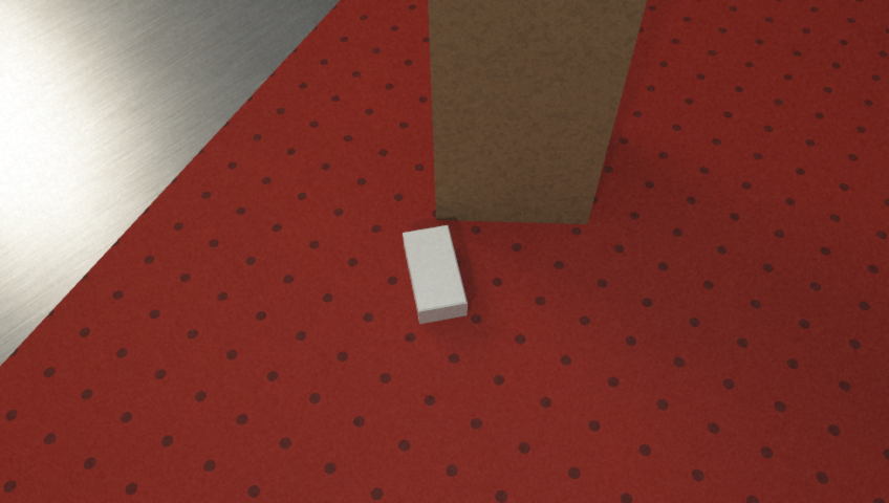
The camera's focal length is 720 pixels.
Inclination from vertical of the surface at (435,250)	90 degrees
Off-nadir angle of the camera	33 degrees
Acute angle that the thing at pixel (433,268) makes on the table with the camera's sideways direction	79 degrees
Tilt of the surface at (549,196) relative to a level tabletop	90 degrees
